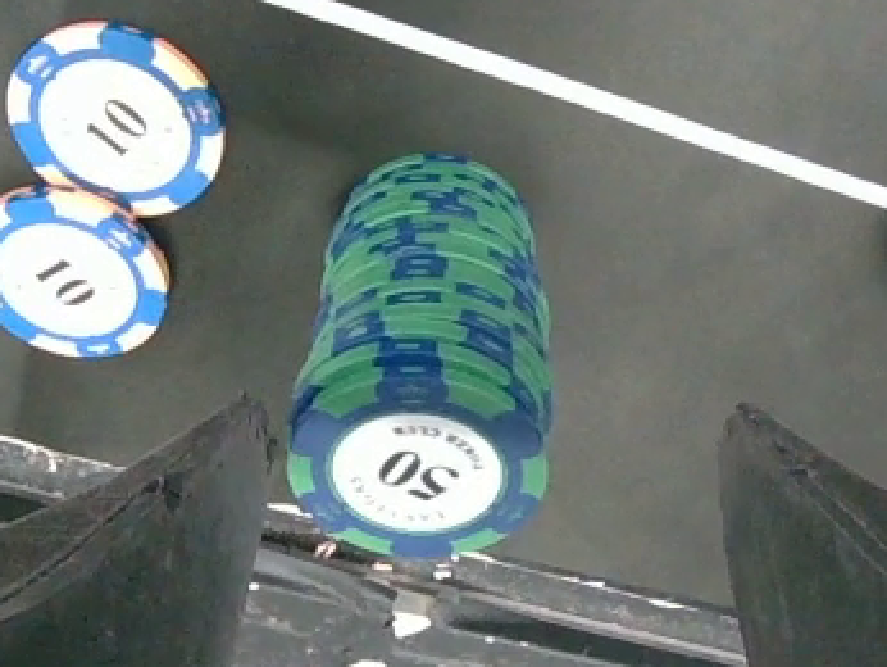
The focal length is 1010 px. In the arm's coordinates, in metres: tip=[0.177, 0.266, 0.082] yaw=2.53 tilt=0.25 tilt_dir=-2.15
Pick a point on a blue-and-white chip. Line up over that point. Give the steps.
Blue-and-white chip: at (114, 111)
Spot straight below the gripper: (488, 428)
Error right in the image ≈ -0.072 m
Error up in the image ≈ 0.022 m
Image right, in the arm's axes = (cos(yaw), sin(yaw)) = (cos(2.53), sin(2.53)) = (-0.819, 0.574)
Image up, in the arm's axes = (-sin(yaw), cos(yaw)) = (-0.574, -0.819)
Move = error right × image right + error up × image up = -0.072 × (-0.819, 0.574) + 0.022 × (-0.574, -0.819) = (0.046, -0.059) m
Goal = tip + move = (0.177, 0.266) + (0.046, -0.059) = (0.223, 0.207) m
Distance to move = √(0.046² + (-0.059)²) = 0.075 m
Lined up before moving (within 0.02 m)? 0.075 ≥ 0.02, so no
